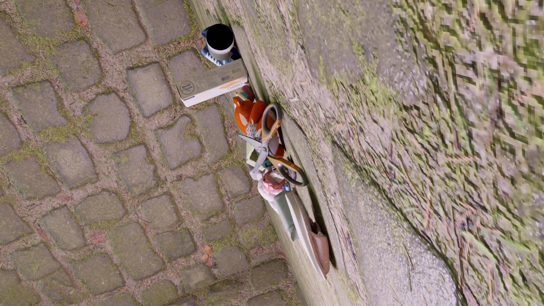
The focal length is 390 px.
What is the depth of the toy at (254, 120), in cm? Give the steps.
Edges: (234, 116), (282, 116)
True size ≈ 12.3 cm
Size in pixels = 282 − 234 = 48 px
Depth = focal length × true size / size in pixels = 390 × 12.3 / 48 = 99.9 cm
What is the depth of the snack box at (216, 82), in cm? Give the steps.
Edges: (179, 95), (246, 70)
True size ≈ 21.5 cm
Size in pixels = √((246 − 179)² + (95 − 70)²) = 72 px
Depth = focal length × true size / size in pixels = 390 × 21.5 / 72 = 116.5 cm
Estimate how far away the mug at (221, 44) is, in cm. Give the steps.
Edges: (220, 23), (220, 60)
True size ≈ 10.9 cm
Size in pixels = 60 − 23 = 37 px
Depth = focal length × true size / size in pixels = 390 × 10.9 / 37 = 114.9 cm
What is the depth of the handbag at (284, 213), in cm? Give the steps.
Edges: (284, 190), (292, 240)
True size ≈ 14.5 cm
Size in pixels = √((292 − 284)² + (240 − 190)²) = 51 px
Depth = focal length × true size / size in pixels = 390 × 14.5 / 51 = 110.9 cm
